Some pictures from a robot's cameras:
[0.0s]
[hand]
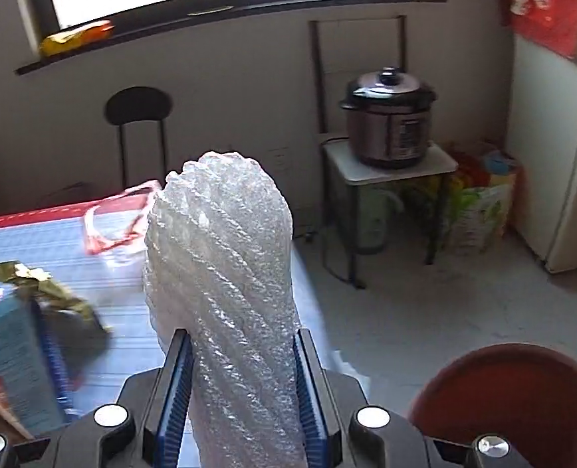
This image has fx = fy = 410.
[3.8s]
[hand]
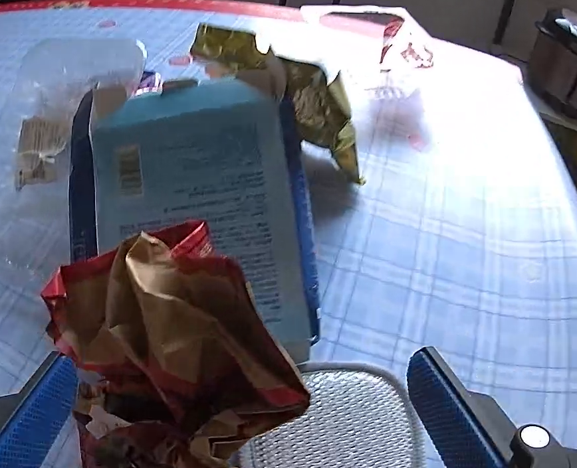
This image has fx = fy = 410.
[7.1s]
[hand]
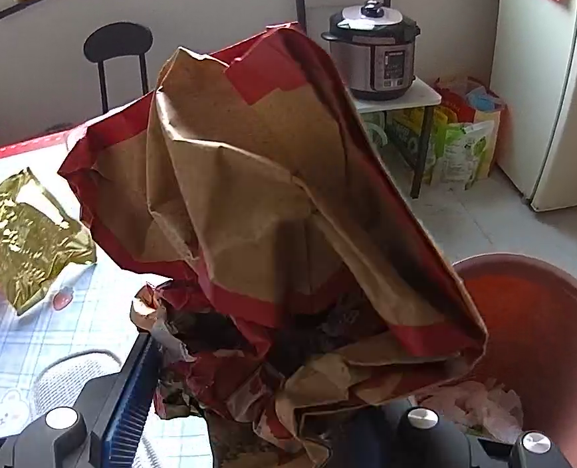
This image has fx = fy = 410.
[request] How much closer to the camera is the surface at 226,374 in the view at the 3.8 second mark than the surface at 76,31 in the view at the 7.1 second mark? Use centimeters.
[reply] 100.9
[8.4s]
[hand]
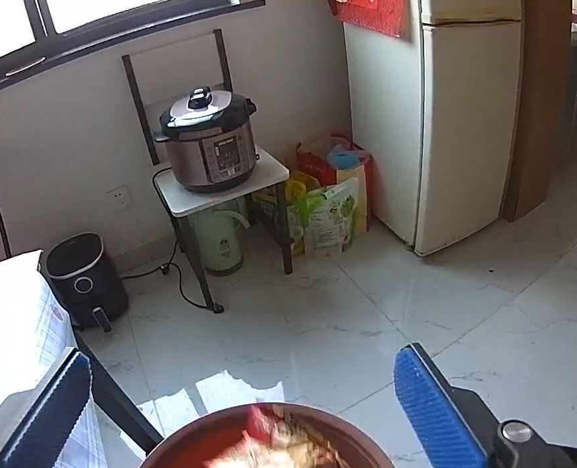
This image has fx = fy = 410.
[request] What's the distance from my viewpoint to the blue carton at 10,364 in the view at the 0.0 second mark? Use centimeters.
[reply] 32.3
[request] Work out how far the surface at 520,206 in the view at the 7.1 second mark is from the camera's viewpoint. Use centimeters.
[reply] 147.3
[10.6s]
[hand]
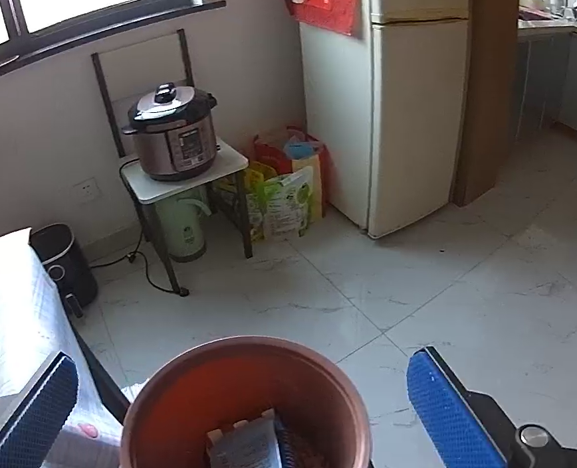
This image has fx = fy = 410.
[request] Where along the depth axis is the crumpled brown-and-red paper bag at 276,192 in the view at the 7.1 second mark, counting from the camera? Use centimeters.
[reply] 7.0
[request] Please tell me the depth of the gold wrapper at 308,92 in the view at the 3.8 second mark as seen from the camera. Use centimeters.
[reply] 22.5
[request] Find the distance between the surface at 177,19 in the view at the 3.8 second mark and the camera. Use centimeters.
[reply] 48.7
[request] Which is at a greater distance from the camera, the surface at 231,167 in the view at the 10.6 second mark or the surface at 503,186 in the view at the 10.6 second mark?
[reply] surface at 503,186 in the view at the 10.6 second mark
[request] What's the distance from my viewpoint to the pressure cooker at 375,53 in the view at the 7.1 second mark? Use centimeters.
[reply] 108.9
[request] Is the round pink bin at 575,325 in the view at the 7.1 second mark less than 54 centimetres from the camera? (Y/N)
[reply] Y
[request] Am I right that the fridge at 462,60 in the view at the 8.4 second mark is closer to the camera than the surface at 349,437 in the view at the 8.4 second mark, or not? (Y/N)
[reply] N
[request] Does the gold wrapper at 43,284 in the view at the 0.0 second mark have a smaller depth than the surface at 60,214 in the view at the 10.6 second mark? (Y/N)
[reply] Y
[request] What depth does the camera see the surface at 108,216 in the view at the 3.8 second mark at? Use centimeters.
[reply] 21.7
